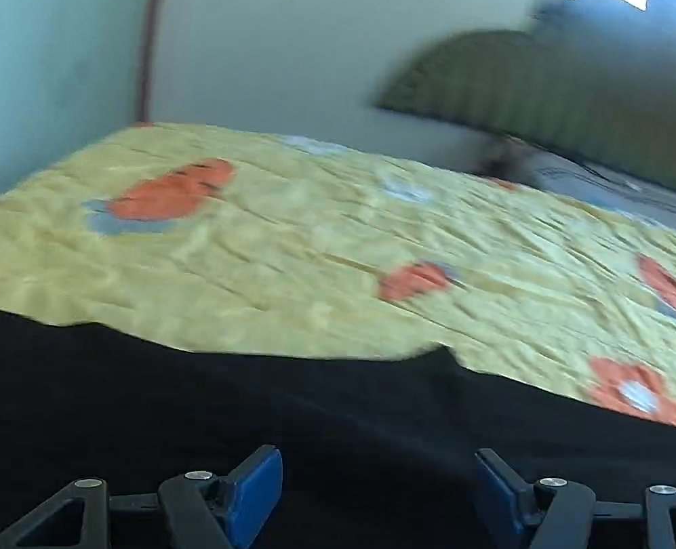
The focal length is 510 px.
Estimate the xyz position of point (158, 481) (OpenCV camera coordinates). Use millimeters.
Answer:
(-75, 82, 187)

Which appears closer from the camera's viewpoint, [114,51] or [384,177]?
[384,177]

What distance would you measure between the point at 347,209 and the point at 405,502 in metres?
0.373

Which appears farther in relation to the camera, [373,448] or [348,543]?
[373,448]

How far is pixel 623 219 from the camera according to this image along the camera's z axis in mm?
765

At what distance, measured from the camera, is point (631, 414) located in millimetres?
306

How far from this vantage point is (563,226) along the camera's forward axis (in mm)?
653

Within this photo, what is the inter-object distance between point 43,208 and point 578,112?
4.711ft

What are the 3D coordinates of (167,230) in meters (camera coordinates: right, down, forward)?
(-0.146, -0.040, 0.415)

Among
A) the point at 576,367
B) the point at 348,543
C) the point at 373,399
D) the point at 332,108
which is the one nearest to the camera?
the point at 348,543

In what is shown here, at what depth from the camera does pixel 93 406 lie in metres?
0.216

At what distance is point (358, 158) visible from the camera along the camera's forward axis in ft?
2.392

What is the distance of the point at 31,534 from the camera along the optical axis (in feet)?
0.228

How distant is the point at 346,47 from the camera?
137.4 cm

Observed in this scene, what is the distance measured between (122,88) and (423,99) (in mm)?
871

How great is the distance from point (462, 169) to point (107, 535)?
1526mm

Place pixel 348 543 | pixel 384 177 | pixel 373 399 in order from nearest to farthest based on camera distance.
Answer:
1. pixel 348 543
2. pixel 373 399
3. pixel 384 177

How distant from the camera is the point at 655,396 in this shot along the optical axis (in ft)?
1.080

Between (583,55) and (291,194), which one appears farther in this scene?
(583,55)

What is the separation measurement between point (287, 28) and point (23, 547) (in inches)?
59.41

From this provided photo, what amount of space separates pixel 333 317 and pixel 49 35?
3.247 ft

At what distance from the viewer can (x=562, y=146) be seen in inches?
55.60

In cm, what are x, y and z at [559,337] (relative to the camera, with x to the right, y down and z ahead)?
(18.0, 4.9, 38.3)
